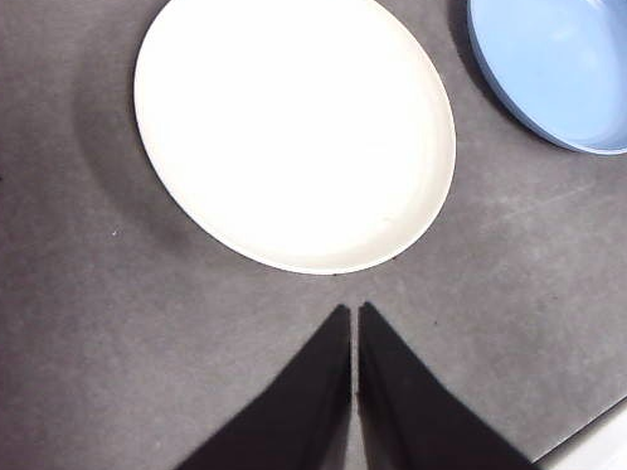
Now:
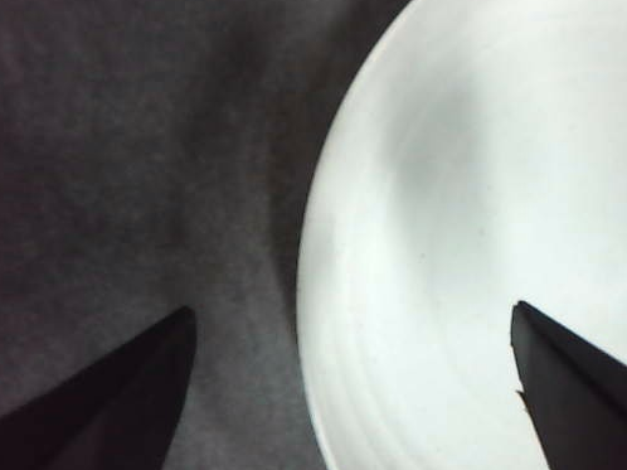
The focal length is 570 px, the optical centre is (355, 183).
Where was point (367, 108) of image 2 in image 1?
[164, 36]
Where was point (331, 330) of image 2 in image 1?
[156, 127]
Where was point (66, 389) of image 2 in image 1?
on the gripper
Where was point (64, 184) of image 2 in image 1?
[24, 77]
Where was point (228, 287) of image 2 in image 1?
[106, 126]
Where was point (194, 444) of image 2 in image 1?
[91, 196]
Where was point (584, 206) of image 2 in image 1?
[285, 96]
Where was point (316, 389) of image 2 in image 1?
[150, 145]
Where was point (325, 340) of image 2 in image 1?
[153, 130]
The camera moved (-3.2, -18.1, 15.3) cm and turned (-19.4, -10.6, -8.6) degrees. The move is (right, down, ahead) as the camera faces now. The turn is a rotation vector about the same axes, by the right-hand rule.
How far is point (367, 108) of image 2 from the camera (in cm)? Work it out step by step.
Same point in image 1: (164, 36)
Lens distortion: small
With the camera's turn undone = (164, 36) rotated by (19.4, 10.6, 8.6) degrees = (297, -211)
Shift in y = -211 - 108 = -319 px
Pixels from centre = -211 - 183 = -394 px
Depth = (focal length * move down - pixels from centre * move ahead) / shift = (570 * (-18.1) - (-394) * 15.3) / (-319) = (-10317 - (-6028.2)) / (-319) = -4288.8 / (-319) = 13.4 cm
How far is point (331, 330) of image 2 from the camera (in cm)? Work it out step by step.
Same point in image 1: (156, 127)
Lens distortion: small
With the camera's turn undone = (156, 127) rotated by (19.4, 10.6, 8.6) degrees = (281, -99)
Shift in y = -99 - 330 = -429 px
Pixels from centre = -99 - 183 = -282 px
Depth = (focal length * move down - pixels from centre * move ahead) / shift = (570 * (-18.1) - (-282) * 15.3) / (-429) = (-10317 - (-4314.6)) / (-429) = -6002.4 / (-429) = 14.0 cm
